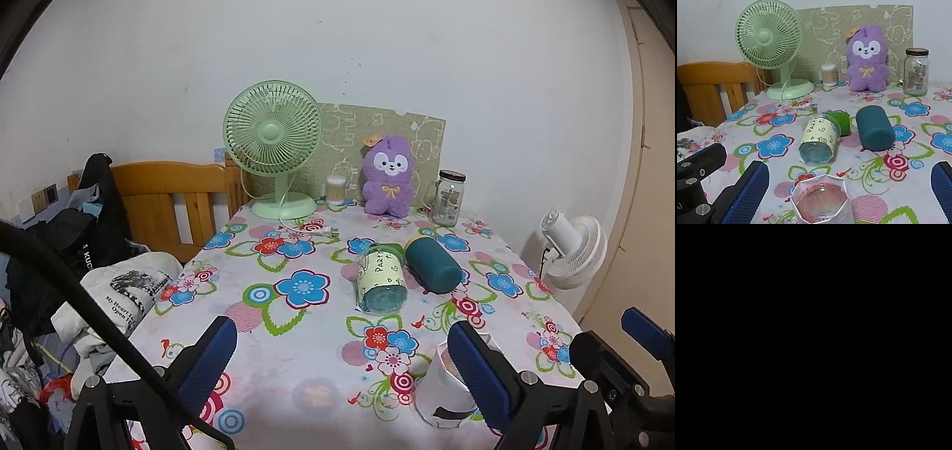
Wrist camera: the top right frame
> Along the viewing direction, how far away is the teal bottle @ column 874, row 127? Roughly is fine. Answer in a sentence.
Measured from the camera, the teal bottle @ column 874, row 127 is 39 centimetres away.
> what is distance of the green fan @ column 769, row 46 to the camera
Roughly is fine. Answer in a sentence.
The camera's distance to the green fan @ column 769, row 46 comes out to 62 centimetres.
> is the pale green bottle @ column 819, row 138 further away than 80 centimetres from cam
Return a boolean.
False
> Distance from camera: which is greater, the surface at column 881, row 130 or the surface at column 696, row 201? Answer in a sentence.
Of the two, the surface at column 881, row 130 and the surface at column 696, row 201, the farther is the surface at column 881, row 130.
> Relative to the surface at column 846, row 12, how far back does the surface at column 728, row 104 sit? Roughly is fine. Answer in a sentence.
The camera's distance to the surface at column 728, row 104 is greater than its distance to the surface at column 846, row 12 by 32 centimetres.
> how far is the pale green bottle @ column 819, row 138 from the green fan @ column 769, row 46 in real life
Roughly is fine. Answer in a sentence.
The 3D distance between the green fan @ column 769, row 46 and the pale green bottle @ column 819, row 138 comes to 37 centimetres.
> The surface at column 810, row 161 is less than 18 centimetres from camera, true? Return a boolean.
False
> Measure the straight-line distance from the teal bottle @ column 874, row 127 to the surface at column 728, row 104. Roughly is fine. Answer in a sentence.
The Euclidean distance from the teal bottle @ column 874, row 127 to the surface at column 728, row 104 measures 84 centimetres.
